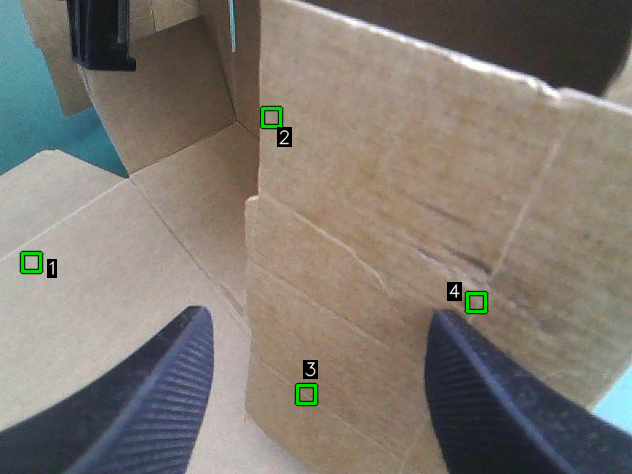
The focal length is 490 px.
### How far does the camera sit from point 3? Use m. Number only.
0.196

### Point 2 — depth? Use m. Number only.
0.132

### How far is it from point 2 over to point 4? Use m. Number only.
0.071

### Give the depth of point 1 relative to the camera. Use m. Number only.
0.326

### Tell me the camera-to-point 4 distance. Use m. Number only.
0.119

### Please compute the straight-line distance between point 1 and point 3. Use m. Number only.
0.229

